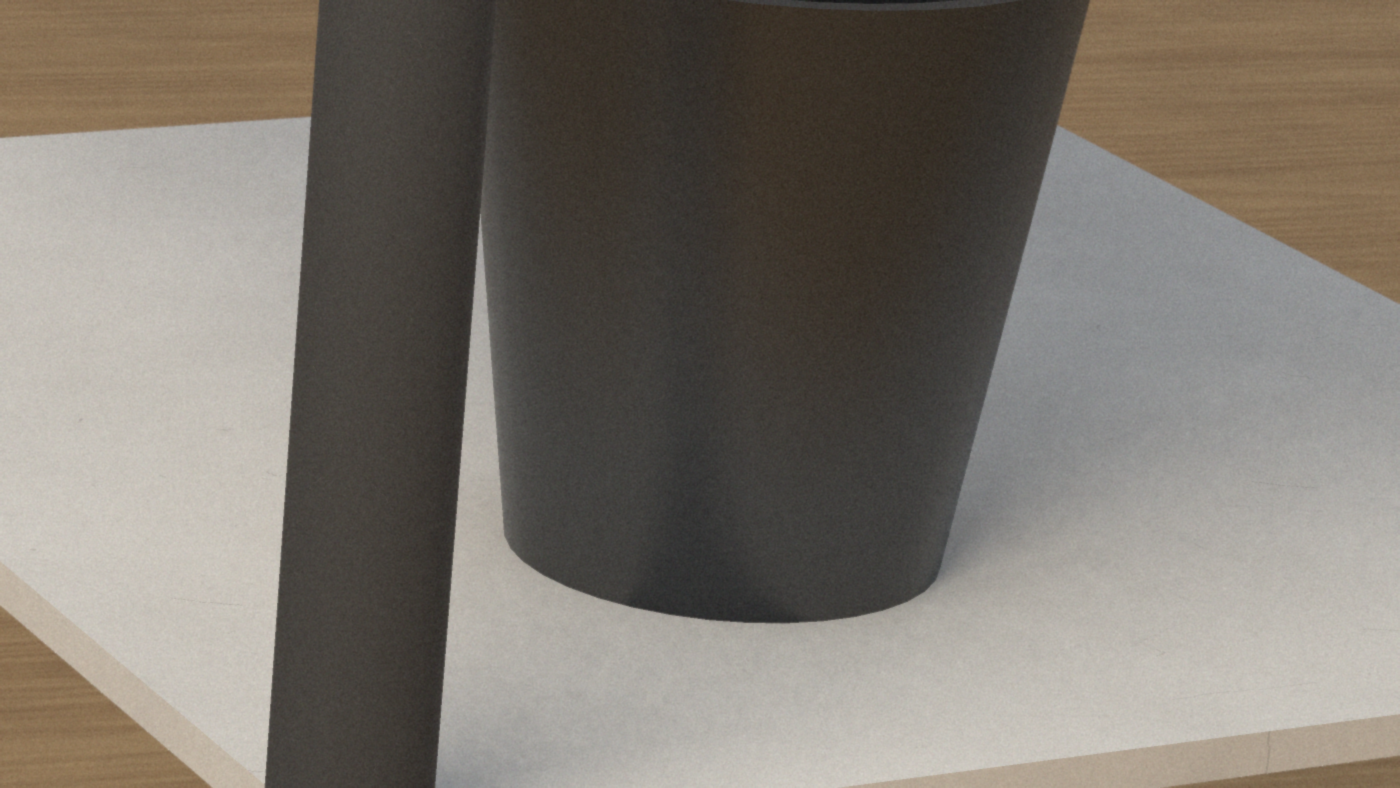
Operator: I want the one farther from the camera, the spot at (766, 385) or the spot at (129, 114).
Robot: the spot at (129, 114)
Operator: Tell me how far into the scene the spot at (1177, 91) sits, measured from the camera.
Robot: 2145 mm
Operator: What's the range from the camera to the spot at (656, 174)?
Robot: 761 mm
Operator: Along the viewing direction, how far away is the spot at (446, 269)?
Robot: 677 mm
